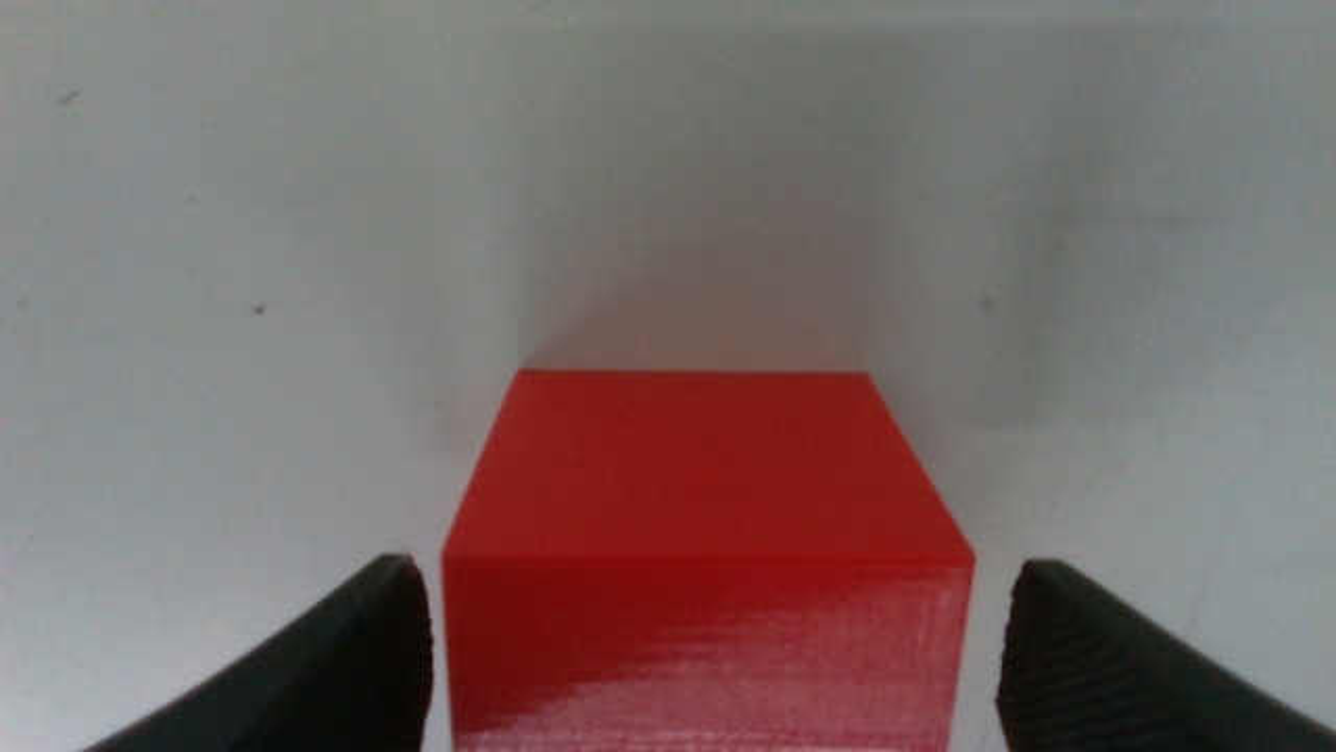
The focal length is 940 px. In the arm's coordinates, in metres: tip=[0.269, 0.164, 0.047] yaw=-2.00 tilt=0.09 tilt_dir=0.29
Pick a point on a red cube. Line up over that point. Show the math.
Red cube: pixel (708, 548)
Going straight down, the gripper lands at: (720, 626)
Offset right in the image ~ -0.001 m
Offset up in the image ~ 0.019 m
Image right, in the arm's axes = (cos(yaw), sin(yaw)) = (cos(-2.00), sin(-2.00)) = (-0.416, -0.909)
Image up, in the arm's axes = (-sin(yaw), cos(yaw)) = (0.909, -0.416)
Move = offset right * image right + offset up * image up = -0.001 * (-0.416, -0.909) + 0.019 * (0.909, -0.416) = (0.018, -0.007) m
Target = tip + move = (0.269, 0.164) + (0.018, -0.007) = (0.287, 0.157) m
Length of the move = sqrt(0.018**2 + (-0.007)**2) = 0.019 m
Lined up before the move (within 0.02 m)? 0.019 < 0.02, so yes
